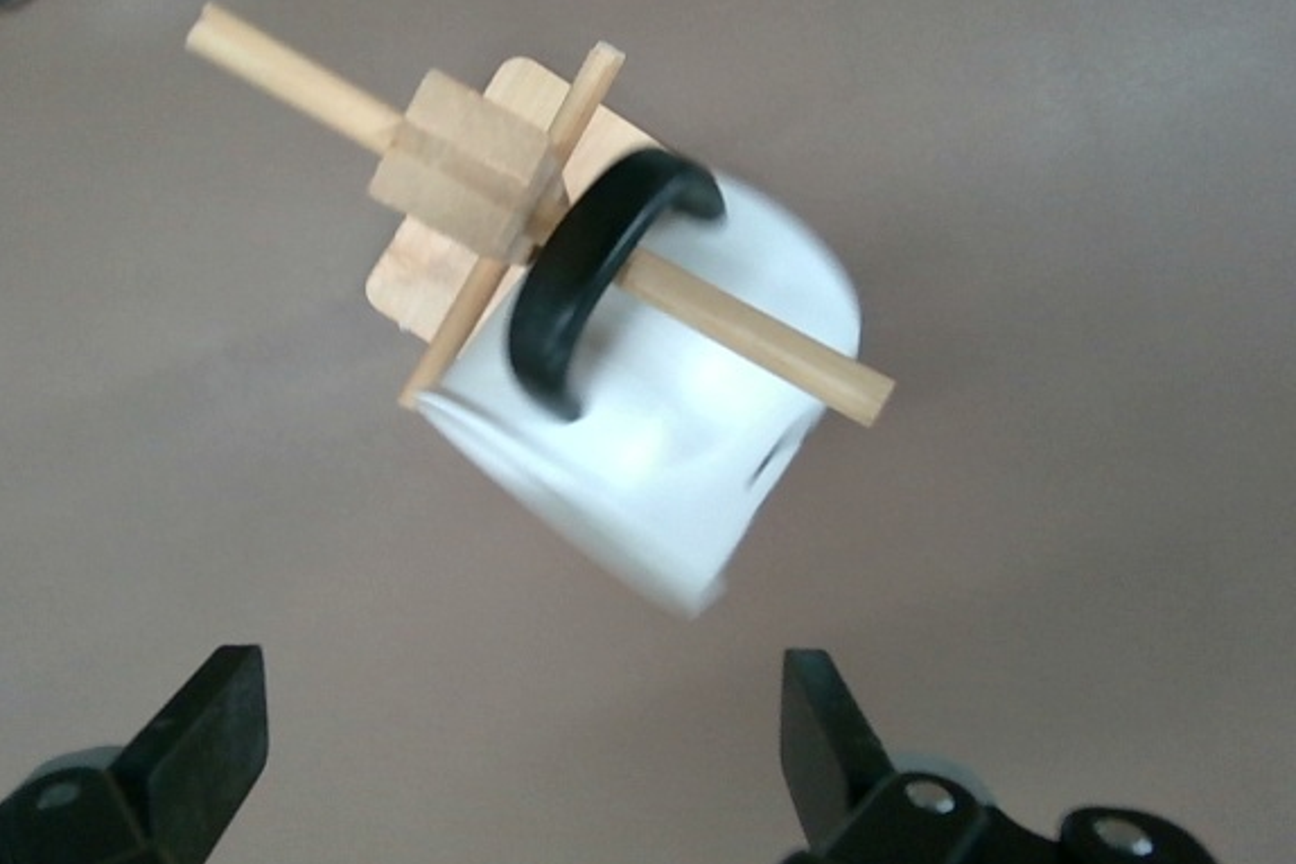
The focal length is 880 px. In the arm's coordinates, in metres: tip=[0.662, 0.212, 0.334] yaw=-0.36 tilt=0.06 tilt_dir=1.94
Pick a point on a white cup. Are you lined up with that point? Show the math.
White cup: pixel (655, 481)
Where the gripper would land: (589, 449)
Offset right in the picture ~ 0.027 m
Offset up in the picture ~ 0.031 m (measured parallel to the ground, though from here the point appears below the landing spot)
Picture right, in the arm's axes = (cos(yaw), sin(yaw)) = (cos(-0.36), sin(-0.36)) = (0.936, -0.352)
Picture up, in the arm's axes = (-sin(yaw), cos(yaw)) = (0.352, 0.936)
Move = offset right * picture right + offset up * picture up = 0.027 * (0.936, -0.352) + 0.031 * (0.352, 0.936) = (0.036, 0.020) m
Target = tip + move = (0.662, 0.212) + (0.036, 0.020) = (0.698, 0.232) m
Distance to move = sqrt(0.036**2 + 0.020**2) = 0.041 m
Lined up (within 0.02 m)? 0.041 >= 0.02, so no
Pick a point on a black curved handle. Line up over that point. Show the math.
Black curved handle: pixel (601, 231)
Where the gripper would land: (589, 449)
Offset right in the picture ~ 0.015 m
Offset up in the picture ~ 0.089 m
Picture right, in the arm's axes = (cos(yaw), sin(yaw)) = (cos(-0.36), sin(-0.36)) = (0.936, -0.352)
Picture up, in the arm's axes = (-sin(yaw), cos(yaw)) = (0.352, 0.936)
Move = offset right * picture right + offset up * picture up = 0.015 * (0.936, -0.352) + 0.089 * (0.352, 0.936) = (0.045, 0.078) m
Target = tip + move = (0.662, 0.212) + (0.045, 0.078) = (0.707, 0.290) m
Distance to move = sqrt(0.045**2 + 0.078**2) = 0.090 m
Lined up before the move (within 0.02 m)? 0.090 >= 0.02, so no
